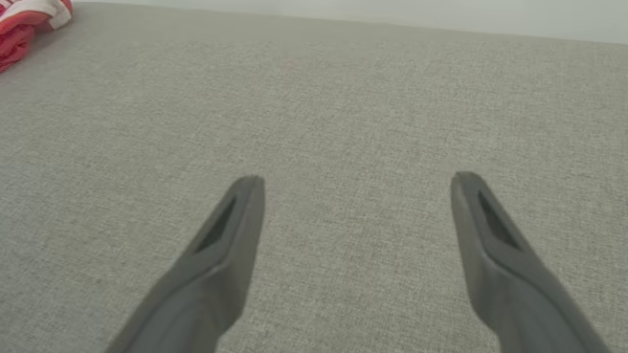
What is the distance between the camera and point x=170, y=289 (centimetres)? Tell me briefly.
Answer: I'd estimate 8.2 centimeters.
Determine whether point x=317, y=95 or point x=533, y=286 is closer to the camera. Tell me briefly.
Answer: Point x=533, y=286, it seems.
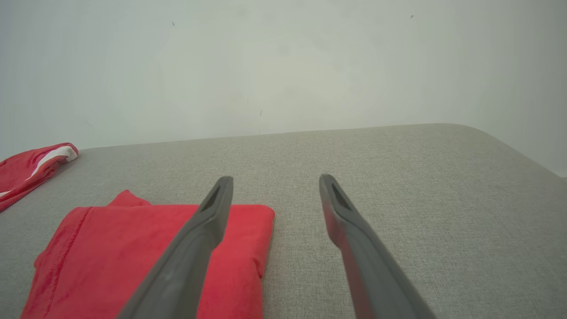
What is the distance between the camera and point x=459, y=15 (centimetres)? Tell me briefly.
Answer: I'd estimate 46.6 centimeters.
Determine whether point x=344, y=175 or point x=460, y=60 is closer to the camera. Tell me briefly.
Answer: Point x=344, y=175, it seems.
